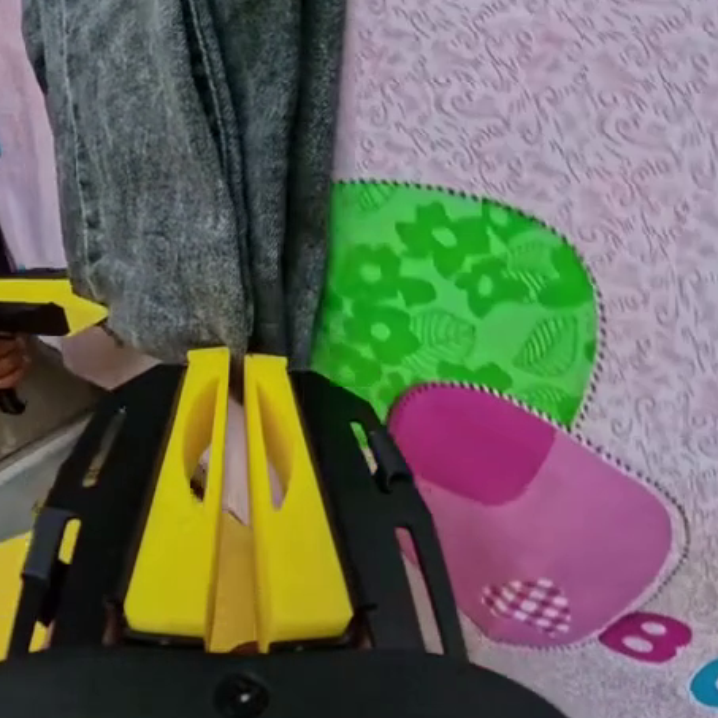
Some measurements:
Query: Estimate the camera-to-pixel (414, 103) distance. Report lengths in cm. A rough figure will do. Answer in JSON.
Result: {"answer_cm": 14}
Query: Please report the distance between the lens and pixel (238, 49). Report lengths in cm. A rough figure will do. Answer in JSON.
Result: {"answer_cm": 13}
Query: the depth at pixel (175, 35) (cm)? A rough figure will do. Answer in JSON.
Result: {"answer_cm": 12}
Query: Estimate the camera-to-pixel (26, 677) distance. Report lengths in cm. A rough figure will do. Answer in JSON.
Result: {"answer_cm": 3}
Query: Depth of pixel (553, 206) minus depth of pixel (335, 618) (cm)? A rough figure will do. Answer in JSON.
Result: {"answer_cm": 7}
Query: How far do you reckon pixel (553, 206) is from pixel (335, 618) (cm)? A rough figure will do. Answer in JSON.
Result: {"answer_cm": 13}
